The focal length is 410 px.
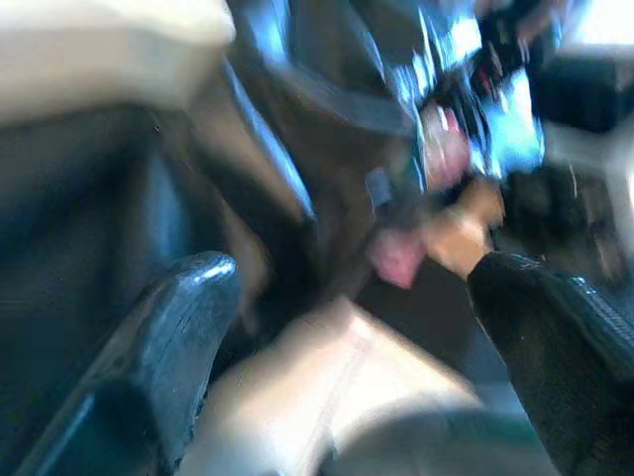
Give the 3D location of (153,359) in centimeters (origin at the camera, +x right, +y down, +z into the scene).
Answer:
(-2.7, 2.0, 6.4)

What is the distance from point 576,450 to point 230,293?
0.07m

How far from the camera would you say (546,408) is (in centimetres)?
7.4

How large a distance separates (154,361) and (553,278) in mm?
74

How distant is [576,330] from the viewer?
0.07 metres

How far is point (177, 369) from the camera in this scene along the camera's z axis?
6.9cm

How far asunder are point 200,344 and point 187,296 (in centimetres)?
1.0

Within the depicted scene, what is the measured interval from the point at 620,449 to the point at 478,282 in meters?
0.05

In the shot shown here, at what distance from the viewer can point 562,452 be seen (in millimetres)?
70

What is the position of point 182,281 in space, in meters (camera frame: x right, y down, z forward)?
(-0.027, 0.009, 0.078)

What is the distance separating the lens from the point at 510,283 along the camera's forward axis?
8.6 centimetres

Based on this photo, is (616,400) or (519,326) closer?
(616,400)

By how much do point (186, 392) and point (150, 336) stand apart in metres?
0.01

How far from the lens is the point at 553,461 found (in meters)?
0.07

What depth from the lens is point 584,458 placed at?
0.07m

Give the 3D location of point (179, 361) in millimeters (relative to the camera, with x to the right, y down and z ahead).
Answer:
(-25, 22, 70)

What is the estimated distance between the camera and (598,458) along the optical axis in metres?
0.06

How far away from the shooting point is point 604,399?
6.1 centimetres
